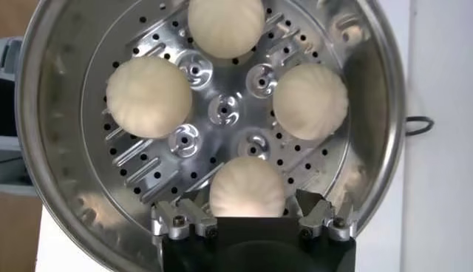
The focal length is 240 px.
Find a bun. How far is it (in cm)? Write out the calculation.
Position in the image: (247, 187)
Opposite edges: (211, 187), (283, 187)
Apparent size = 283 - 211 = 72 px
Actual size ≈ 6.7 cm
Depth = focal length · actual size / apparent size = 240 · 6.7 / 72 = 22.3 cm
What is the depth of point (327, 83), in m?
0.214
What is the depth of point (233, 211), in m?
0.209
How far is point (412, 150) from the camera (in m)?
0.429
